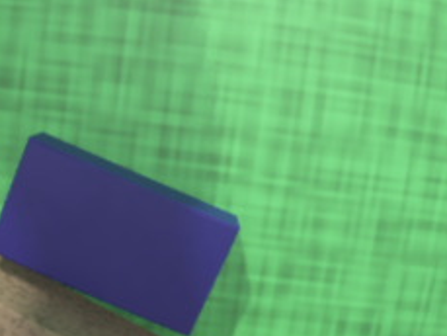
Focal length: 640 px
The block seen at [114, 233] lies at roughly 16 centimeters from the camera.
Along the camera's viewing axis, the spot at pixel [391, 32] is 17 centimeters out.
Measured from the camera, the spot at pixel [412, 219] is 18 centimeters away.
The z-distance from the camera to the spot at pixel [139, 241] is 16 centimeters.
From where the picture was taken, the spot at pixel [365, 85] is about 17 centimeters away.
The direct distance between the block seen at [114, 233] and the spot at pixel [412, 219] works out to 8 centimeters.
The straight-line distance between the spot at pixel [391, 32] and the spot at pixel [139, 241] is 9 centimeters.
